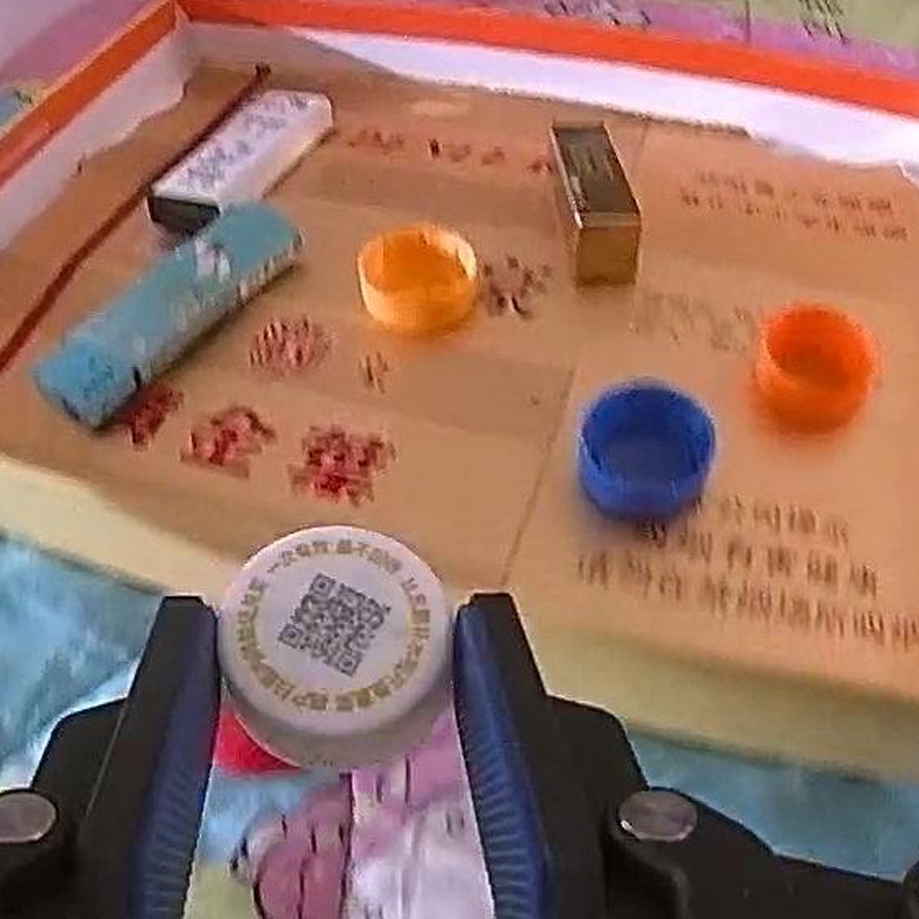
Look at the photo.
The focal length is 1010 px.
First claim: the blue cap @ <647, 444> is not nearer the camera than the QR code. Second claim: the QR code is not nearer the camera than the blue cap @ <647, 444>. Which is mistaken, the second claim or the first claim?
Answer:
the second claim
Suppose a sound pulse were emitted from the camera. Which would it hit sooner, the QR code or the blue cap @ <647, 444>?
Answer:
the QR code
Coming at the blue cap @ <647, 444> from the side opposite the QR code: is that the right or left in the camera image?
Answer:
right
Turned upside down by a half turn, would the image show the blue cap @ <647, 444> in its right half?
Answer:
no
